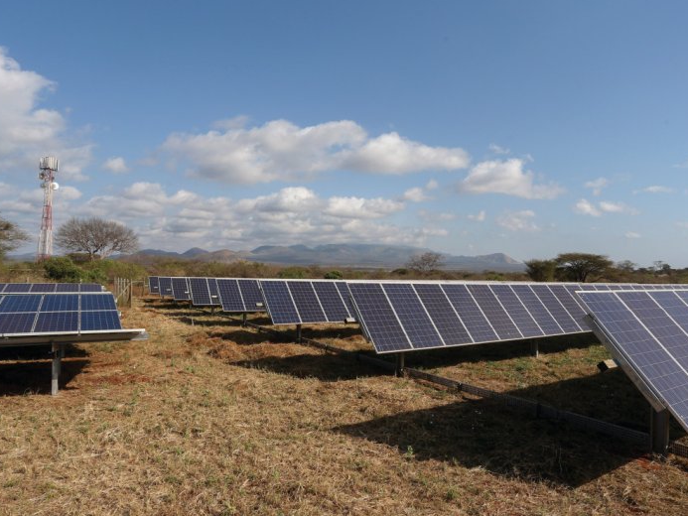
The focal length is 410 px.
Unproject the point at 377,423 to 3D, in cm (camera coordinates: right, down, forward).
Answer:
(70, 347, 860)

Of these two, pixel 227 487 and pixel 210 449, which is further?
pixel 210 449

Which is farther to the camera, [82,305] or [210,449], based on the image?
[82,305]

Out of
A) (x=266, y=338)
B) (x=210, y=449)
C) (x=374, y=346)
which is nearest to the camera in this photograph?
(x=210, y=449)

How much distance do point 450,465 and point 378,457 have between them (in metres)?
1.18

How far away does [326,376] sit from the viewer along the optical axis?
487 inches

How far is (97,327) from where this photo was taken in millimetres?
10068

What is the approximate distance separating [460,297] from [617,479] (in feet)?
28.1

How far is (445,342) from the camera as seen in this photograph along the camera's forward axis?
12085 millimetres

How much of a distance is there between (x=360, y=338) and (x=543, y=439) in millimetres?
11384

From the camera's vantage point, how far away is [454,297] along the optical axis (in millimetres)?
14613

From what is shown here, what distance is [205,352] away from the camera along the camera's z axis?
1539cm

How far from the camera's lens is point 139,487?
5.95 meters

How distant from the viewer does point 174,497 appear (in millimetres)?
5698

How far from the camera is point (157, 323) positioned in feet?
74.3

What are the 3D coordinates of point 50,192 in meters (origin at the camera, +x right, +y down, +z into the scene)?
(-42.49, -9.43, 58.87)

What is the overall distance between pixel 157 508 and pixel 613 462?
7.15m

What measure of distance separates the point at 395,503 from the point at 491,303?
35.2 feet

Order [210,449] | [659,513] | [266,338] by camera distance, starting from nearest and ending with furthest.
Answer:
1. [659,513]
2. [210,449]
3. [266,338]

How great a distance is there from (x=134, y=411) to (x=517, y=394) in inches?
365

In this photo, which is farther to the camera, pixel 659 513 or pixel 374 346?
pixel 374 346

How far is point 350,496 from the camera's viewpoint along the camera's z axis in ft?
19.0

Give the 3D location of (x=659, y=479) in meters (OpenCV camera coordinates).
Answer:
(4.88, 3.45, 6.44)
